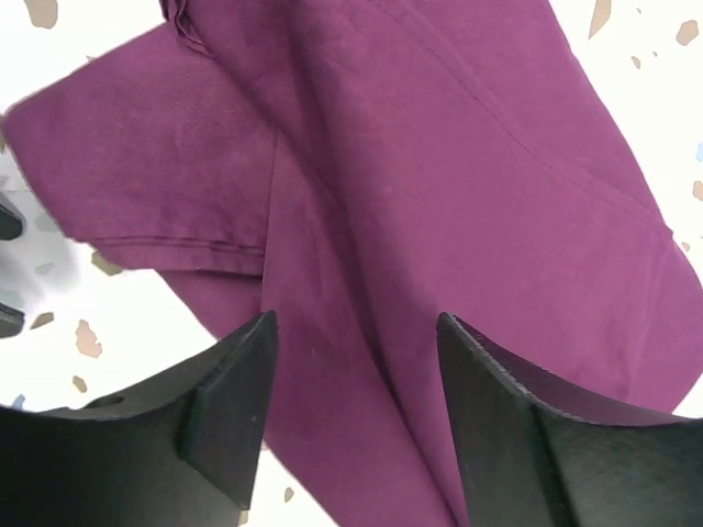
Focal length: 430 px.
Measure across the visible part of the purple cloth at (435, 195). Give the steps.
Actual span ≈ 20.3 cm
Opposite edges: (204, 324), (601, 104)
Span in pixels = √((601 - 204)² + (324 - 104)²) = 454 px
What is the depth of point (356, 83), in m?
0.155
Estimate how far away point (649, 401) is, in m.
0.225
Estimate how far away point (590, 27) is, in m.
0.246
